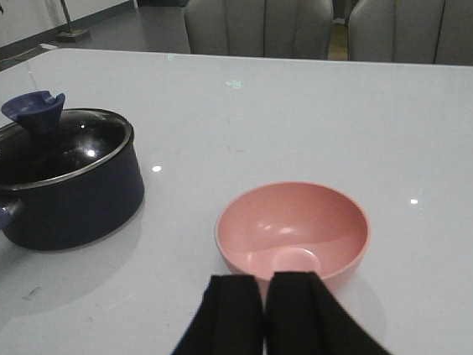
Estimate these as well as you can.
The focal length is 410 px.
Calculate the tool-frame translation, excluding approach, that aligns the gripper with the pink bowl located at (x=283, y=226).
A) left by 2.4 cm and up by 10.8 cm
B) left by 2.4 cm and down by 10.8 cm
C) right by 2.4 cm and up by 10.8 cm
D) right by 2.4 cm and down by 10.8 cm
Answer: D
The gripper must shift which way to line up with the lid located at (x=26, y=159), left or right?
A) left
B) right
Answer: A
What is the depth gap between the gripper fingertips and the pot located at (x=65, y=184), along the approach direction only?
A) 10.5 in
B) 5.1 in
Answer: A
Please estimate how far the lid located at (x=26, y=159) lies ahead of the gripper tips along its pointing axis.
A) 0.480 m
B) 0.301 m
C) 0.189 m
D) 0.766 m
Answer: B
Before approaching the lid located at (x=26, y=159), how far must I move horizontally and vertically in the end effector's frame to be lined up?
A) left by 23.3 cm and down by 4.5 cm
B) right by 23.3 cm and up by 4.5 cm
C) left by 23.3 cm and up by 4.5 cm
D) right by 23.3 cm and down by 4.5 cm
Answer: A
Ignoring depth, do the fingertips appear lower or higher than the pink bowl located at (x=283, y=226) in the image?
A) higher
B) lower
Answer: B
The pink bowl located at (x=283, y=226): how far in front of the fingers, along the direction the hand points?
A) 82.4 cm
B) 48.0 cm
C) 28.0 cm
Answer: C
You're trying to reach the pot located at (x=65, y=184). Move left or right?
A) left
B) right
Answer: A
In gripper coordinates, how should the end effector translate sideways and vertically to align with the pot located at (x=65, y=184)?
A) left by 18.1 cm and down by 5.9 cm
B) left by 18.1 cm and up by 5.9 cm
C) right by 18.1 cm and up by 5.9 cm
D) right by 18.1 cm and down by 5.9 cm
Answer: A
